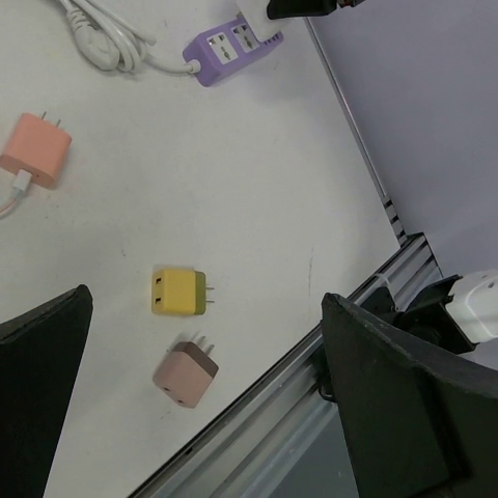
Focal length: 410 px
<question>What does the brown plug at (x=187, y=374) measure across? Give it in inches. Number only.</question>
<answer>1.9</answer>
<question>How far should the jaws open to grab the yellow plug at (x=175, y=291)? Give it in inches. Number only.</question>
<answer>2.0</answer>
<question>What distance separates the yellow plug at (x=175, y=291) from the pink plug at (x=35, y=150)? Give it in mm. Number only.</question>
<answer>164</answer>
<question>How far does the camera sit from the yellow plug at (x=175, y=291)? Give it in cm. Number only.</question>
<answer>36.9</answer>
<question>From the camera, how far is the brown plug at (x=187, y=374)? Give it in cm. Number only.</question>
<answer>35.7</answer>
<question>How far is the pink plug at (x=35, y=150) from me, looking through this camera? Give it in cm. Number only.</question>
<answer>31.6</answer>
